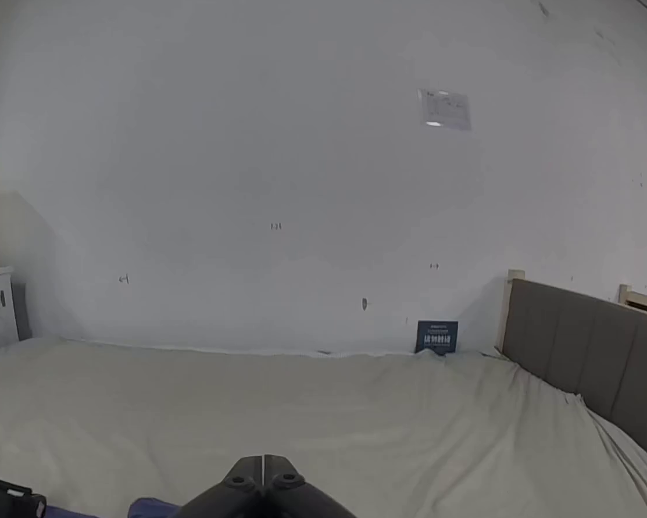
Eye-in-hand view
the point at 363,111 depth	124.7 centimeters
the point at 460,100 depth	126.7 centimeters
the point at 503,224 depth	129.1 centimeters
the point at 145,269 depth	121.6 centimeters
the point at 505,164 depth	128.4 centimeters
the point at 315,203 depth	124.9 centimeters
